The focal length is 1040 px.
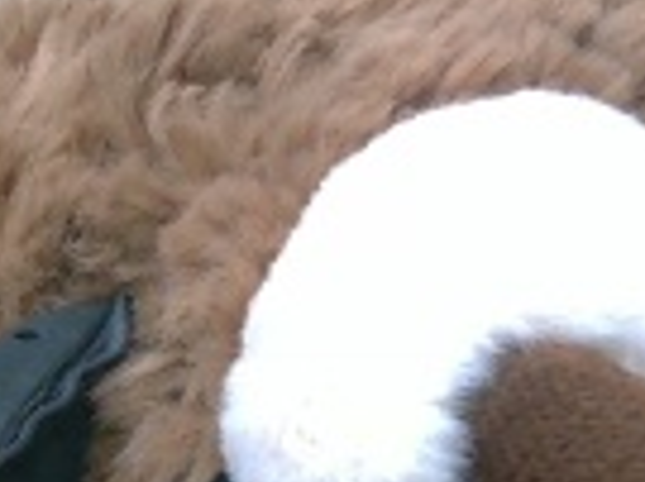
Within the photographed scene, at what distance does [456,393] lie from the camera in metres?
0.070

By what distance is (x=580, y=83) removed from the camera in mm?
92

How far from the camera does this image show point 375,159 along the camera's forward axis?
0.265 feet

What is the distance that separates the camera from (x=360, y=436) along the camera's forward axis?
0.231ft

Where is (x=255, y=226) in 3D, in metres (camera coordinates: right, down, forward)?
(-0.005, -0.001, 0.087)

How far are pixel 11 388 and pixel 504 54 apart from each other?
0.050 meters

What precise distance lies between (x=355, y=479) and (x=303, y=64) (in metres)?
0.041

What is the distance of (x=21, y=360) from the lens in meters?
0.083

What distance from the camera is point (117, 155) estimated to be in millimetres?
94

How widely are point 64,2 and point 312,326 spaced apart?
0.045 metres

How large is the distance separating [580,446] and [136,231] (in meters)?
0.043

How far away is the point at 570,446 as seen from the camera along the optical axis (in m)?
0.067

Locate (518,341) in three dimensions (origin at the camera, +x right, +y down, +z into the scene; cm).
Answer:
(1.4, 0.7, 7.0)

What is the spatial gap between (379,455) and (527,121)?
2.9 cm

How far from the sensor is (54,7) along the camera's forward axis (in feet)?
0.333

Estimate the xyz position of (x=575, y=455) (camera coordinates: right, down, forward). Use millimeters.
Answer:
(17, 14, 66)

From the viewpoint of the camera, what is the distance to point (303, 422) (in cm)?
7.2
